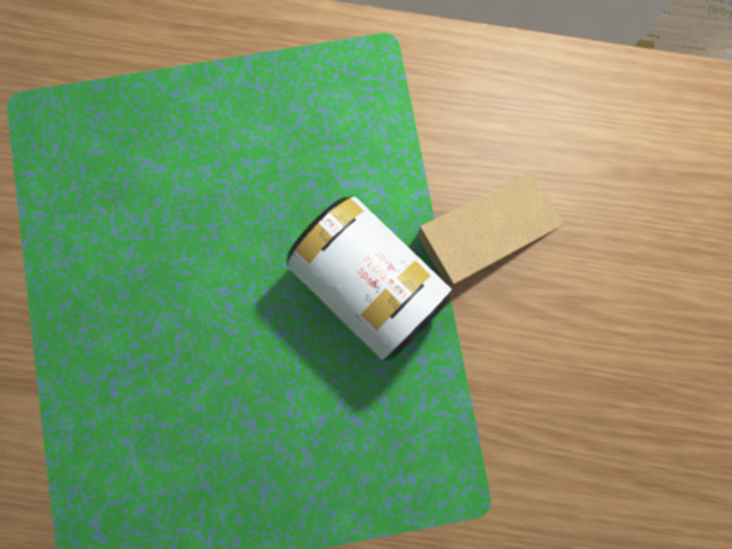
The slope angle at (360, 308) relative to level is 39 degrees.
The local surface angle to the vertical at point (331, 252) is 75 degrees.
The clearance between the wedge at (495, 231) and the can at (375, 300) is 0.7 centimeters.
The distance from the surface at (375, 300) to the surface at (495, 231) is 12.8 centimeters.
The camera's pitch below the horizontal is 81 degrees.
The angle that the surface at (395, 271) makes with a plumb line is 70 degrees.
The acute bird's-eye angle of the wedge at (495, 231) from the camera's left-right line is 29 degrees.
